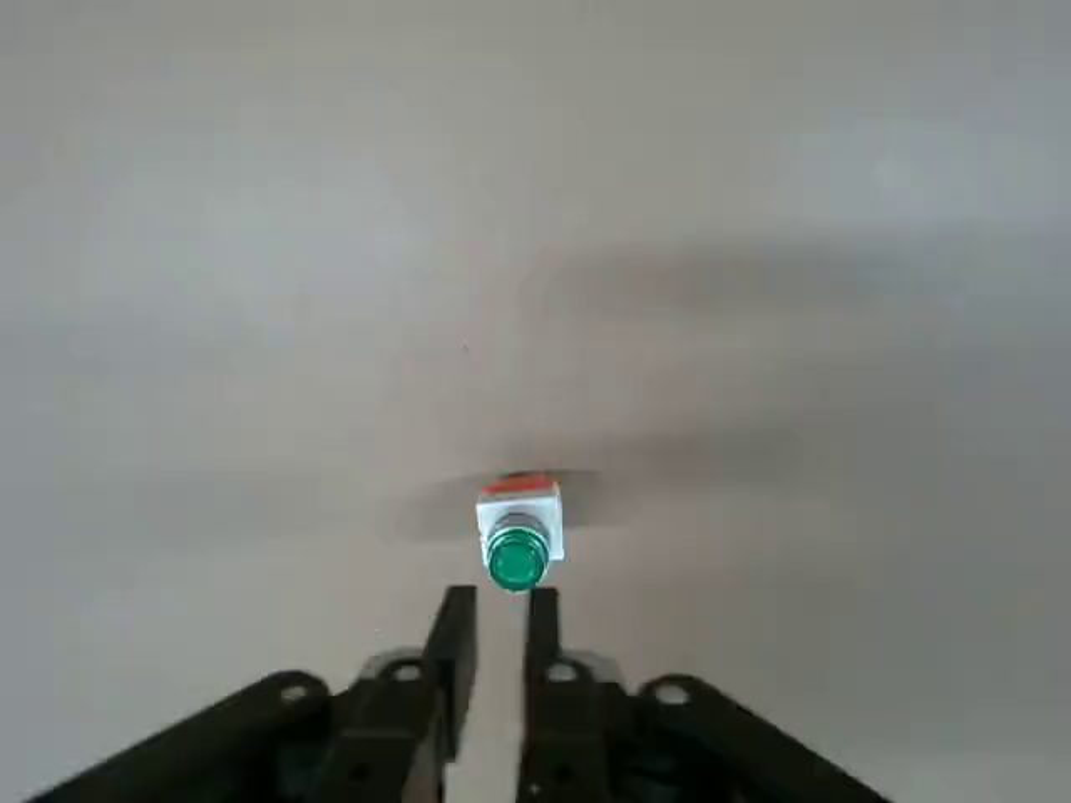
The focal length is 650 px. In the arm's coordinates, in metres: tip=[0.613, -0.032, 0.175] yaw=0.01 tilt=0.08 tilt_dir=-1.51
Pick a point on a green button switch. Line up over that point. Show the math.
Green button switch: at (519, 532)
Where the gripper would land: (526, 441)
Gap right in the picture ~ -0.001 m
Gap up in the picture ~ -0.021 m
Picture right, in the arm's axes = (cos(yaw), sin(yaw)) = (cos(0.01), sin(0.01)) = (1.000, 0.010)
Picture up, in the arm's axes = (-sin(yaw), cos(yaw)) = (-0.010, 1.000)
Move = gap right * picture right + gap up * picture up = -0.001 * (1.000, 0.010) + (-0.021) * (-0.010, 1.000) = (-0.001, -0.021) m
Goal = tip + move = (0.613, -0.032) + (-0.001, -0.021) = (0.612, -0.053) m
Length of the move = sqrt((-0.001)**2 + (-0.021)**2) = 0.021 m
Lined up before moving (within 0.02 m)? 0.021 >= 0.02, so no
